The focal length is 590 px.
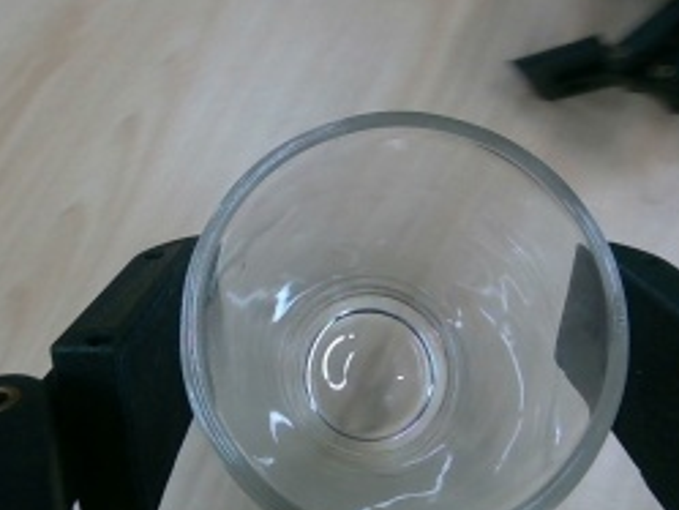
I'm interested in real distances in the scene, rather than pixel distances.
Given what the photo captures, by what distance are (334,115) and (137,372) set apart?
0.688 feet

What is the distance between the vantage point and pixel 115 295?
83 mm

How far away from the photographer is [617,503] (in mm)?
213

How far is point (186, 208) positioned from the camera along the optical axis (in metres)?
0.258

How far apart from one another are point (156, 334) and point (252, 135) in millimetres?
198

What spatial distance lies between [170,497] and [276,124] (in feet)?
0.533

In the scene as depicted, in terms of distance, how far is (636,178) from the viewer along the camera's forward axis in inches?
9.87

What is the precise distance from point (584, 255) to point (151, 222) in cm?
20.8

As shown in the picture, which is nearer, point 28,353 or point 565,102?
point 28,353

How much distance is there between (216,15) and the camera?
0.289m

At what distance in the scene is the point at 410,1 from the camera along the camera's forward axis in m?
0.285

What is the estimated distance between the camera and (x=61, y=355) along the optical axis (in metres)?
0.070

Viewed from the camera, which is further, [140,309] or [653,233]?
[653,233]

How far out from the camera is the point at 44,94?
28.1cm

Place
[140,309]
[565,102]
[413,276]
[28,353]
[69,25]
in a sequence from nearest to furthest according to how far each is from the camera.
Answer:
1. [140,309]
2. [413,276]
3. [28,353]
4. [565,102]
5. [69,25]

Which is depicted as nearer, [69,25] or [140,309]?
[140,309]

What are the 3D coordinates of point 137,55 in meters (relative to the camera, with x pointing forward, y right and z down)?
(0.285, -0.098, -0.096)

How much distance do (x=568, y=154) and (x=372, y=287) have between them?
5.50 inches

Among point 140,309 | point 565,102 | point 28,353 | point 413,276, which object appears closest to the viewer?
point 140,309

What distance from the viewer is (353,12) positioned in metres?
0.285

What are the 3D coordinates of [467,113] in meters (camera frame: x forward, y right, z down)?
(0.265, 0.057, -0.063)

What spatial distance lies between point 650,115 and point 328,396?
19.3cm

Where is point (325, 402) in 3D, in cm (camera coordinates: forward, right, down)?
(17.3, -0.4, 4.3)
